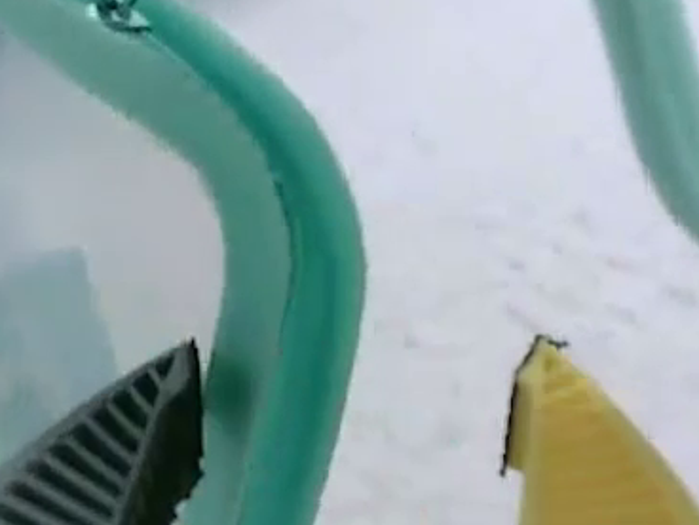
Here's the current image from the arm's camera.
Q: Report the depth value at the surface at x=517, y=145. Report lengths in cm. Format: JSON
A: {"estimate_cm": 38.2}
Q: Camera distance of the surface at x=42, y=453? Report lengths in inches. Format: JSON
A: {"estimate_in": 4.1}
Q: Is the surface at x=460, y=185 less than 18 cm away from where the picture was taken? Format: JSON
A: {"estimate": false}
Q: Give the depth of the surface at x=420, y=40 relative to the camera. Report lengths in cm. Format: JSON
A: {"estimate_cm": 43.8}
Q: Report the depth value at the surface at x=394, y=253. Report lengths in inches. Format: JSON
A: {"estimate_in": 13.8}
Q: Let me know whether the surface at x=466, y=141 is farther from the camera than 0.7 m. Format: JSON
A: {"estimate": false}
